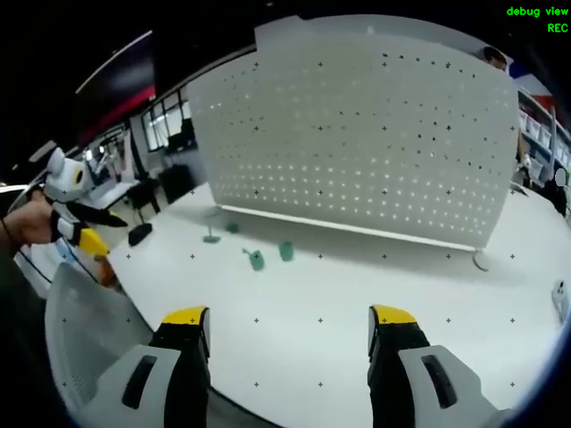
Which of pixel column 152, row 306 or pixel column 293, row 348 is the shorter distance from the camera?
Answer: pixel column 293, row 348
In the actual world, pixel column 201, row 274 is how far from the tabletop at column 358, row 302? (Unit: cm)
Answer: approximately 27.8cm
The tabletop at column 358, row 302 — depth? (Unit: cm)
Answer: approximately 24.1cm
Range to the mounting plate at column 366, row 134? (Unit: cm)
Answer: approximately 26.4cm
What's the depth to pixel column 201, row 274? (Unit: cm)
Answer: approximately 32.2cm
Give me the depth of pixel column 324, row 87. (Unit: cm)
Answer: approximately 24.7cm
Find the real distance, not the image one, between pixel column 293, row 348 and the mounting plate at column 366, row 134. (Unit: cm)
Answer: approximately 32.8cm
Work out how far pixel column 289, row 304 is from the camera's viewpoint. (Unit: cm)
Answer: approximately 25.6cm
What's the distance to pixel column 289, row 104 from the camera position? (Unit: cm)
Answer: approximately 28.8cm
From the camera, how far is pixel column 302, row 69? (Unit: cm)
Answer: approximately 23.9cm
